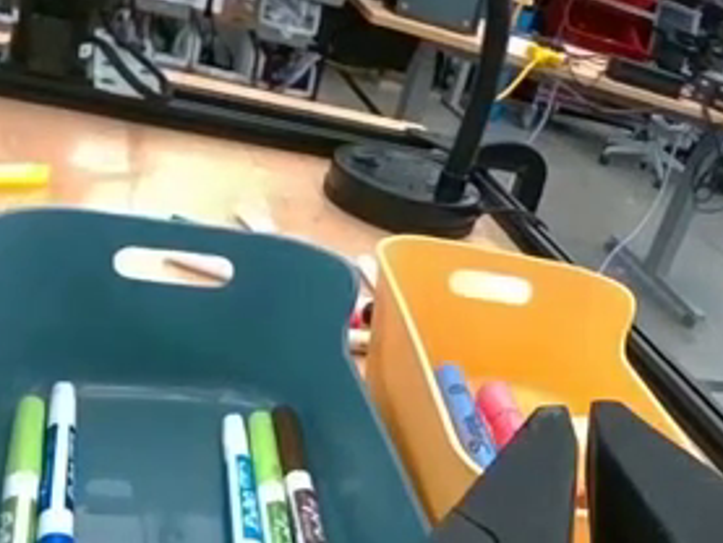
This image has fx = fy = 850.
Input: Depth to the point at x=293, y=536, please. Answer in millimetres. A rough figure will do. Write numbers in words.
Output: three hundred twelve millimetres
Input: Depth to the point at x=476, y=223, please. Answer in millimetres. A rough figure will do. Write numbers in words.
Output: six hundred eighty-nine millimetres
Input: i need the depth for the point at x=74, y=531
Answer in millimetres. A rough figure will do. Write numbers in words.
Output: two hundred ninety-three millimetres
